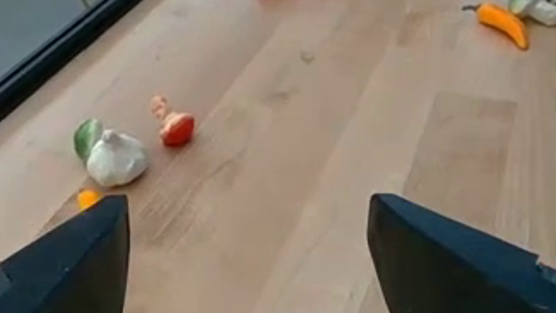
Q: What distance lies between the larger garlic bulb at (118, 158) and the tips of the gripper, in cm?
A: 23.8 centimetres
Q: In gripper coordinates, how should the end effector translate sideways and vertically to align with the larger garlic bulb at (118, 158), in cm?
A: left 5.9 centimetres; down 7.5 centimetres
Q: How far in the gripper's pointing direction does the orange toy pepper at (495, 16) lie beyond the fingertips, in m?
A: 0.318 metres
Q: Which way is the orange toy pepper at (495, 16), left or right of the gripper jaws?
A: right
